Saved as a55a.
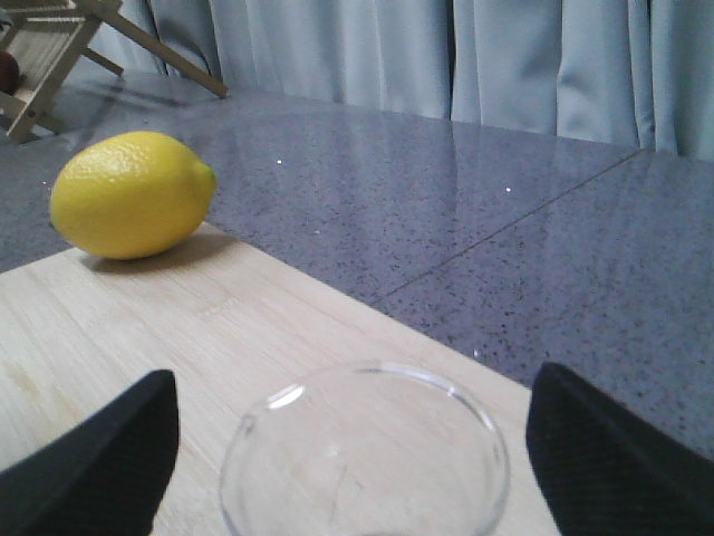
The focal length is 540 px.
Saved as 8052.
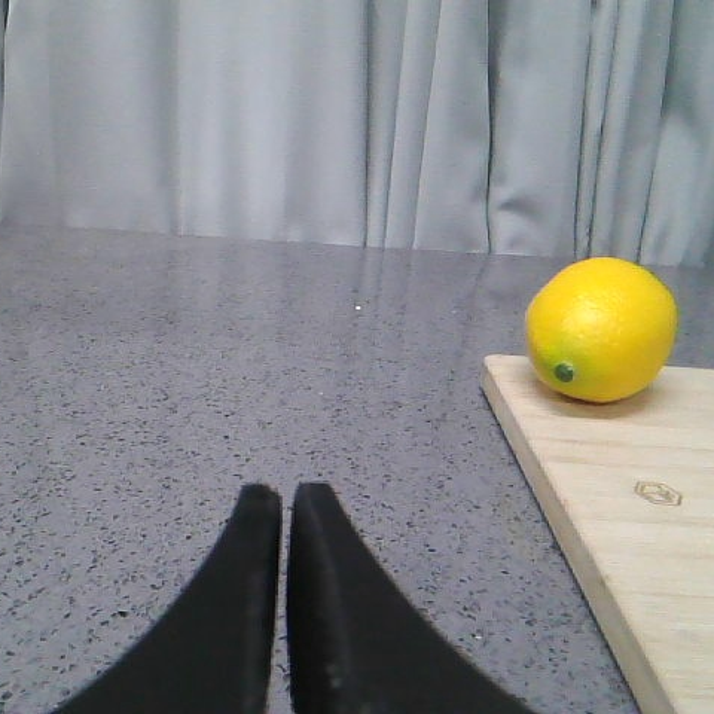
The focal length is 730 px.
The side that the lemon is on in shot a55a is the left.
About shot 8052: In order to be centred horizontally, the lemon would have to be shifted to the left.
